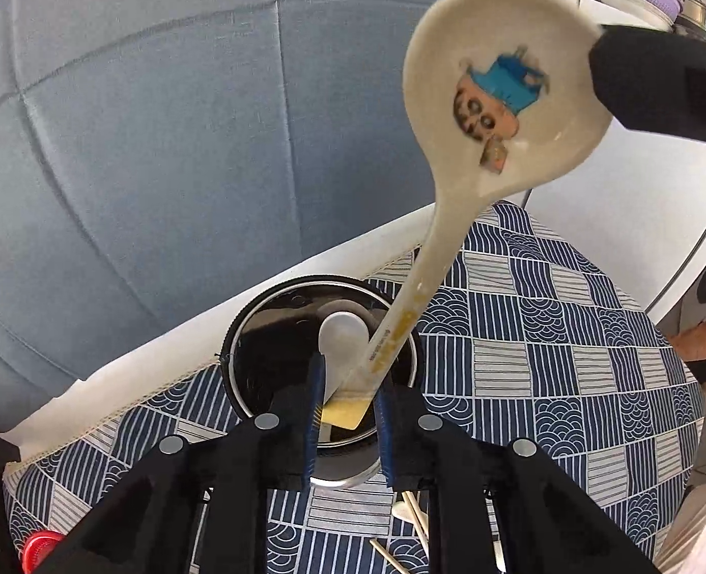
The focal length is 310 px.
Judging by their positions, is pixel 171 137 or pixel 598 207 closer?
pixel 171 137

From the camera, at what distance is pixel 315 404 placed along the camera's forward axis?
0.09 meters

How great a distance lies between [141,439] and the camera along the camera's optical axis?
24.7cm

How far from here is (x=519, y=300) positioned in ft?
1.26

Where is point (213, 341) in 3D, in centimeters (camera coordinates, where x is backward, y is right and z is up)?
(-33.4, -16.2, -6.4)

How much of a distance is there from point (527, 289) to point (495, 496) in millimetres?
398

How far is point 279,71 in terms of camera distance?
0.21 m

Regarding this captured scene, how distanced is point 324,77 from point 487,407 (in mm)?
364

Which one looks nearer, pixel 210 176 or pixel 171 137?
pixel 171 137

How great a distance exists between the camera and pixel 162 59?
0.15m

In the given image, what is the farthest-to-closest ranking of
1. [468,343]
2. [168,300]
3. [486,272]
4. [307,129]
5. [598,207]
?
[598,207], [486,272], [468,343], [168,300], [307,129]

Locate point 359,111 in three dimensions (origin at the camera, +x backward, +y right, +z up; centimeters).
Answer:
(-28.8, 0.7, 18.1)

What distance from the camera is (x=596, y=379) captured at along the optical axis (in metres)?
0.30

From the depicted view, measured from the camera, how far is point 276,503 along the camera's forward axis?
22.7cm

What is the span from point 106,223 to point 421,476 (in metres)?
0.28

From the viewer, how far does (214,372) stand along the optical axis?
308 mm

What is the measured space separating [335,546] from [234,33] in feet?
1.40

